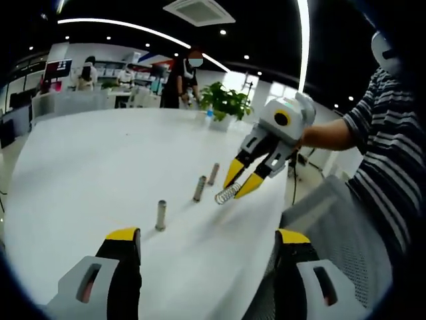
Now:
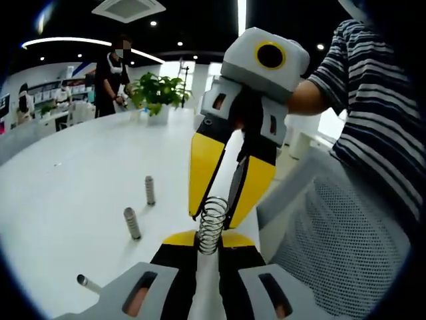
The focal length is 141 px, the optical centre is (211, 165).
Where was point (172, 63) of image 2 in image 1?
[237, 73]
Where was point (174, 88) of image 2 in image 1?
[239, 102]
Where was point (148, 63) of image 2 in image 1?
[214, 68]
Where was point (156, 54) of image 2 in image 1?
[222, 61]
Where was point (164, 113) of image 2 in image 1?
[226, 121]
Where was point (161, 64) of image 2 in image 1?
[226, 72]
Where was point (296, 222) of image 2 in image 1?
[307, 229]
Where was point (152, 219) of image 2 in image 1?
[209, 193]
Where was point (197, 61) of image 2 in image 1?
[261, 78]
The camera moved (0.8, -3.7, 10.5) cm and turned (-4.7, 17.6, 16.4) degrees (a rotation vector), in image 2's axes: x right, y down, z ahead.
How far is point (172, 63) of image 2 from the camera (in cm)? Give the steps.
Same point in image 1: (237, 73)
Lens distortion: too large to triangulate
Depth by eye ≈ 396.8 cm
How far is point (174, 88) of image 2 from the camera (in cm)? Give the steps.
Same point in image 1: (239, 102)
Lens distortion: too large to triangulate
Depth by eye ≈ 71.0 cm
